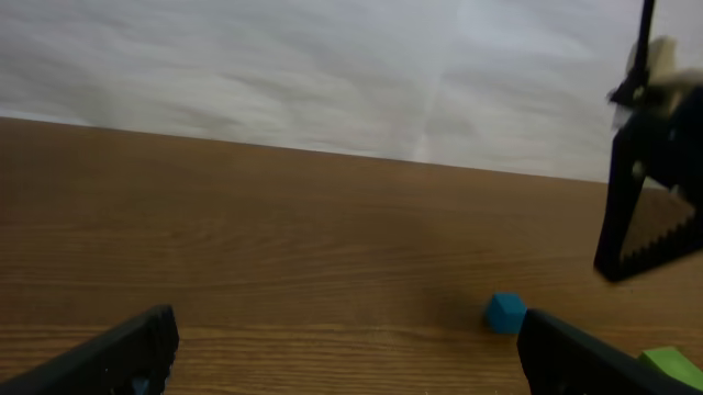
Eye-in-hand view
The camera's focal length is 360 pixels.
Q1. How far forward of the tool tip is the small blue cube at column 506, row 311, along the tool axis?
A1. Approx. 18.8 centimetres.

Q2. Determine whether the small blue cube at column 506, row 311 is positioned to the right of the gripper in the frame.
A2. yep

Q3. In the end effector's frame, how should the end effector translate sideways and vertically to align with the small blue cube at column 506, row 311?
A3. Right by 14.1 centimetres and down by 16.8 centimetres.

